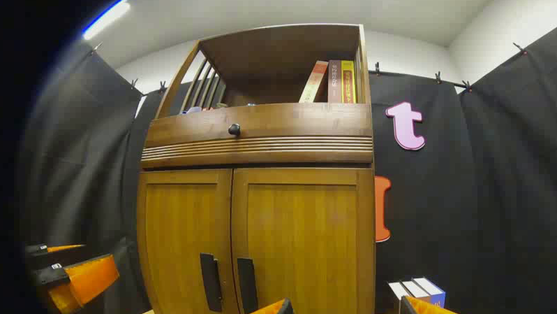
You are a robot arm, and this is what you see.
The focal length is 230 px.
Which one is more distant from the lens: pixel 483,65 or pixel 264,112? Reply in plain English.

I think pixel 483,65.

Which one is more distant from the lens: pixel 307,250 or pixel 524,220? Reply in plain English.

I think pixel 524,220.

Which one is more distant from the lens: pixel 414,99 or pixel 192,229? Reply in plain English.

I think pixel 414,99.

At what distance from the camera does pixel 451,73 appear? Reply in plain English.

The depth is 59.4 inches.

